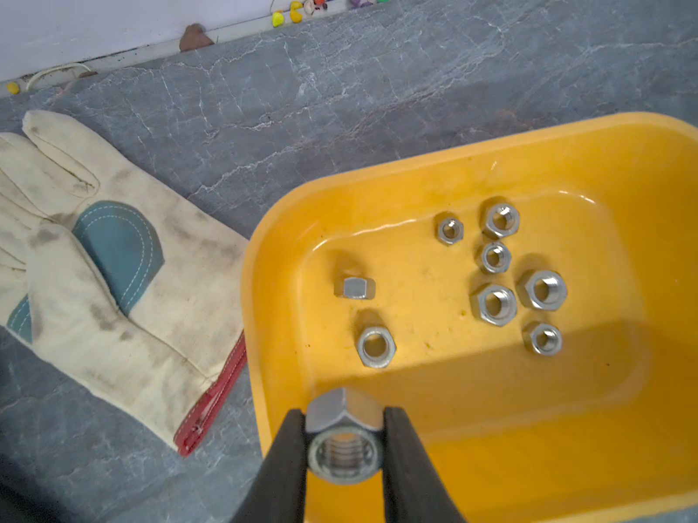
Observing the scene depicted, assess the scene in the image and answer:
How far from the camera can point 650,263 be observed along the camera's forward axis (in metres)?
0.19

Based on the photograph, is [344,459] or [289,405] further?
[289,405]

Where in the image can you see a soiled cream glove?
[106, 254]

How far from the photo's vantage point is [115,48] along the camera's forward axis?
244 millimetres

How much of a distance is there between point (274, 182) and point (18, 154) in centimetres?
18.7

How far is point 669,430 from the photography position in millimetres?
162

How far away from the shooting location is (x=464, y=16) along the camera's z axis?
0.750ft

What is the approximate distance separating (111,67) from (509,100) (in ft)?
1.08

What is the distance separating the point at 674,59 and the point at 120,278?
42.8 centimetres

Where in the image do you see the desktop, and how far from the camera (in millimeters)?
(369,91), 223 millimeters

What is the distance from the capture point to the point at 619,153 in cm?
16.5

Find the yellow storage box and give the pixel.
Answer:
(506,135)

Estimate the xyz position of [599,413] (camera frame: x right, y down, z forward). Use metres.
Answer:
(0.153, 0.088, 0.187)

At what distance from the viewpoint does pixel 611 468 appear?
0.15 meters

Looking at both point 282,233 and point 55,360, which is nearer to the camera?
point 282,233

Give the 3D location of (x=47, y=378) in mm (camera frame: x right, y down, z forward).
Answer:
(-215, 78, 202)

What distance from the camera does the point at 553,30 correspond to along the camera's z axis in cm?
22.7

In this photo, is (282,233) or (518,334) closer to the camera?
(282,233)

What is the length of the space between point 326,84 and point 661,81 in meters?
0.24

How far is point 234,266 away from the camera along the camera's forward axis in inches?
7.85
